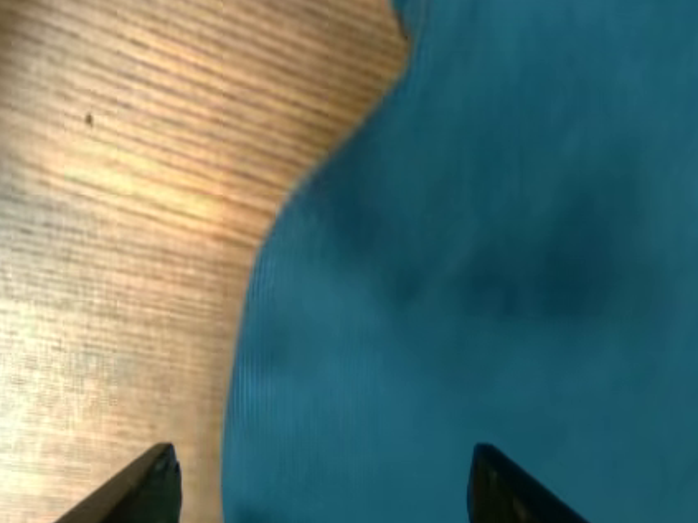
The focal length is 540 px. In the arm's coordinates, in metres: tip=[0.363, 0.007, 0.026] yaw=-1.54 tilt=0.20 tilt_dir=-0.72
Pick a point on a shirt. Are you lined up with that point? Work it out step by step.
Shirt: at (576, 231)
Where the gripper would land: (302, 367)
Offset right in the picture ≈ 0.068 m
Offset up in the picture ≈ 0.034 m
Picture right, in the arm's axes = (cos(yaw), sin(yaw)) = (cos(-1.54), sin(-1.54)) = (0.031, -1.000)
Picture up, in the arm's axes = (-sin(yaw), cos(yaw)) = (1.000, 0.031)
Move = offset right * picture right + offset up * picture up = 0.068 * (0.031, -1.000) + 0.034 * (1.000, 0.031) = (0.036, -0.067) m
Target = tip + move = (0.363, 0.007) + (0.036, -0.067) = (0.399, -0.060) m
Length of the move = sqrt(0.036^2 + (-0.067)^2) = 0.076 m
Lined up (within 0.02 m)? 0.076 >= 0.02, so no
